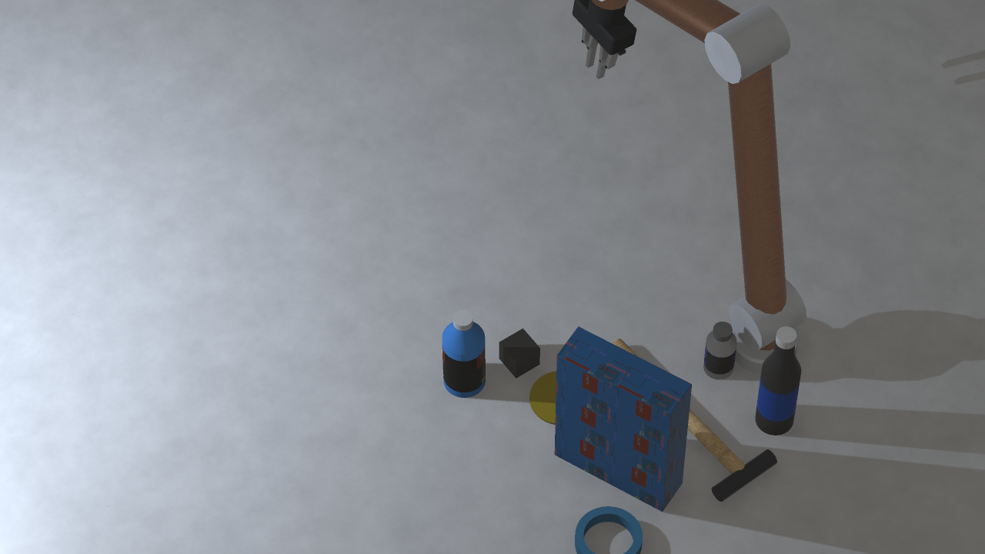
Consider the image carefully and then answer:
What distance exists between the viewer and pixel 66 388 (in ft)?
13.875

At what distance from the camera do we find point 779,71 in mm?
4605

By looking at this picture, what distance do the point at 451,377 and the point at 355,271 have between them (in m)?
0.293

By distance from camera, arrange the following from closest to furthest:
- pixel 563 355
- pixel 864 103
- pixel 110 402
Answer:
1. pixel 563 355
2. pixel 110 402
3. pixel 864 103

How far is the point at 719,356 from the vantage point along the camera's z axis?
4179 millimetres

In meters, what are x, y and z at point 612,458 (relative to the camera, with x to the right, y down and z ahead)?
(0.181, 0.274, 4.056)

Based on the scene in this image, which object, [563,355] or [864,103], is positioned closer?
[563,355]

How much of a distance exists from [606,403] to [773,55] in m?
0.572

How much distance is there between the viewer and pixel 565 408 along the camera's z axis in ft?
13.207

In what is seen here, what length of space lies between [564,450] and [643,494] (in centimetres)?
14.1

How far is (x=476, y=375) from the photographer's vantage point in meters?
4.174

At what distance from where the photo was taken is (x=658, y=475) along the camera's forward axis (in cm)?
401.6

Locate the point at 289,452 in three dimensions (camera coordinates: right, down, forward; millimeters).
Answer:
(-314, 271, 4156)

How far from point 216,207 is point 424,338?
43.7cm

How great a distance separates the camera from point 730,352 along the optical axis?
417.6 centimetres

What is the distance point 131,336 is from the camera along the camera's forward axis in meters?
4.286

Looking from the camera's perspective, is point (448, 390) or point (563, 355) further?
point (448, 390)
